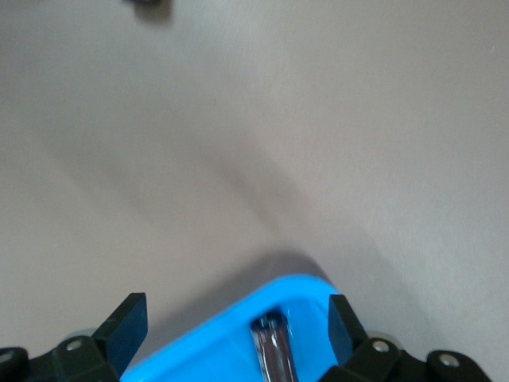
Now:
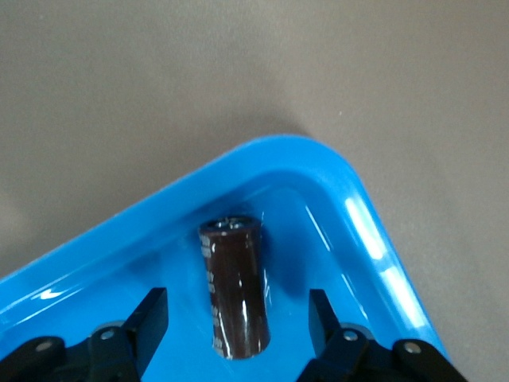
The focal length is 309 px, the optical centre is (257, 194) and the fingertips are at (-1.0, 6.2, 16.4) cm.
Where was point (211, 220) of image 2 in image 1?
[257, 319]
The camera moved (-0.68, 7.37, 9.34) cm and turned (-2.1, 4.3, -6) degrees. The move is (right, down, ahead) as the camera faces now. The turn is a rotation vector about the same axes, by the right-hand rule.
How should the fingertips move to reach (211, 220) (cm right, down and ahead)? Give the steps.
In image 1: (257, 319)
Lens distortion: small
Without the rotation = (257, 319) rotated by (2.1, -4.3, 6) degrees = (222, 305)
Shift in y = 305 - 220 = 85 px
Pixels from centre = 305 - 194 = 111 px
Depth = (focal length · move down - pixels from centre · move ahead) / shift = (309 · 7.37 - 111 · 9.34) / 85 = (2277.33 - 1036.74) / 85 = 1240.59 / 85 = 14.6 cm
Right of the camera = (x - centre x) · depth / focal length = (211 - 257) · 14.6 / 309 = -2.2 cm
Down from the camera = (y - centre y) · depth / focal length = (220 - 194) · 14.6 / 309 = 1.2 cm
From the fingertips = (right, down, depth) - fingertips = (-2.2, 1.2, 14.6) - (-1.0, 6.2, 16.4) = (-1.2, -5.0, -1.8) cm
Between the fingers? no
